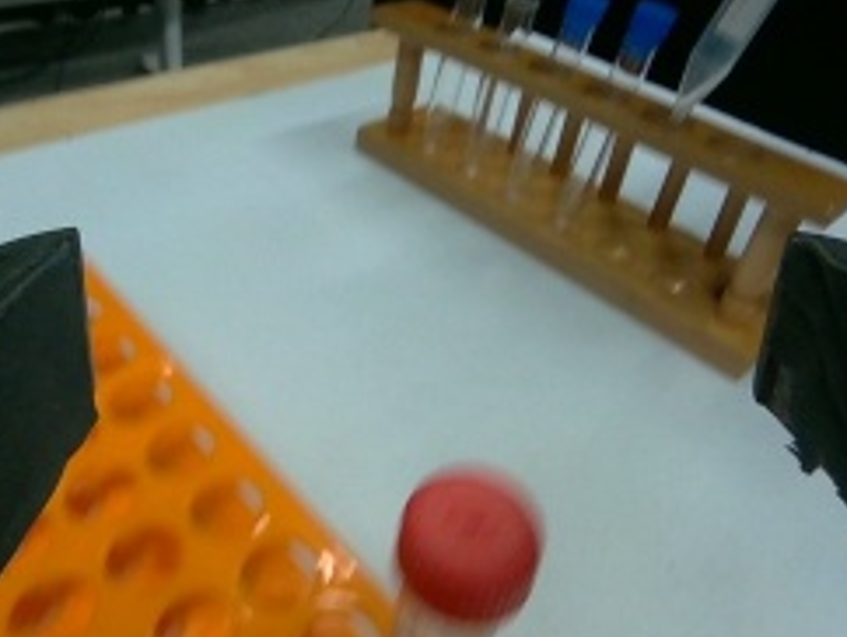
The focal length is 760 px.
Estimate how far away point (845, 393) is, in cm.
7.7
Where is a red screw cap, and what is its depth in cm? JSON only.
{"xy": [470, 526], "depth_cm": 10.9}
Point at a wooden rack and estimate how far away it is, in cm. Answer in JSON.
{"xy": [691, 281], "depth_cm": 34.7}
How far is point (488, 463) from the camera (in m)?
0.270
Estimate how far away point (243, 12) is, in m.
2.447
